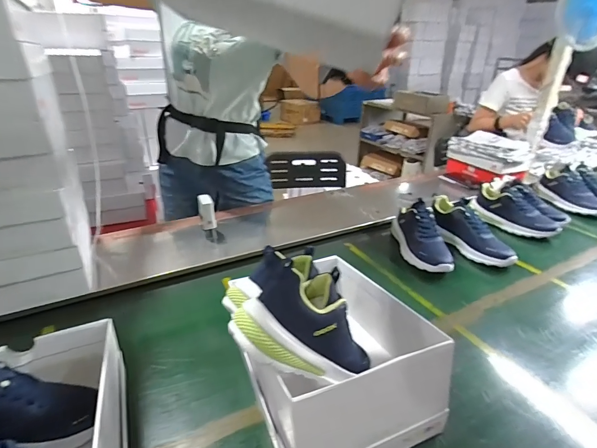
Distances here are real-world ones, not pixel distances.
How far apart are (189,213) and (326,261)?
65.1 centimetres

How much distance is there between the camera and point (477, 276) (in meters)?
0.922

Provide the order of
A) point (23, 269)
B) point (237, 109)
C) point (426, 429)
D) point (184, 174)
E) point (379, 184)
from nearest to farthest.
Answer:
point (426, 429) < point (23, 269) < point (237, 109) < point (184, 174) < point (379, 184)

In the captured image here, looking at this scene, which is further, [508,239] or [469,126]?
[469,126]

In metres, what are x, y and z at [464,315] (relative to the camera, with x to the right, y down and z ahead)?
(0.391, 0.214, 0.821)

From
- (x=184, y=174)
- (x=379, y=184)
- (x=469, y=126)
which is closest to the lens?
(x=184, y=174)

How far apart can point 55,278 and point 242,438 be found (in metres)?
0.476

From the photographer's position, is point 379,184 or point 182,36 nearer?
point 182,36

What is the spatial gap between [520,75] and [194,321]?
1919 mm

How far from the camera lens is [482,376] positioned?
576mm

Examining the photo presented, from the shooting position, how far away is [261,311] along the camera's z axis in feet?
1.304

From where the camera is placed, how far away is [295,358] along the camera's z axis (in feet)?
1.331

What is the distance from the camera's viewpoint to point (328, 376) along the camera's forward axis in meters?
0.445

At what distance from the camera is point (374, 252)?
101.8cm

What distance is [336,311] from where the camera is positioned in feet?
1.430

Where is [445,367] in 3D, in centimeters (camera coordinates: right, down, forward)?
(18.7, 18.2, 44.6)

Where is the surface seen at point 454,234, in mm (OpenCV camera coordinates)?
(431, 29, 969)

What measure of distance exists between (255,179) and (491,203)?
30.04 inches

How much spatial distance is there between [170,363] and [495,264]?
78.0 cm

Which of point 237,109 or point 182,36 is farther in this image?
point 237,109

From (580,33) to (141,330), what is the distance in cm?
158.4

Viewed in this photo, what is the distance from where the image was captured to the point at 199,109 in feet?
3.228

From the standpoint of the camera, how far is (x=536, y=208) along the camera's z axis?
112.1 centimetres
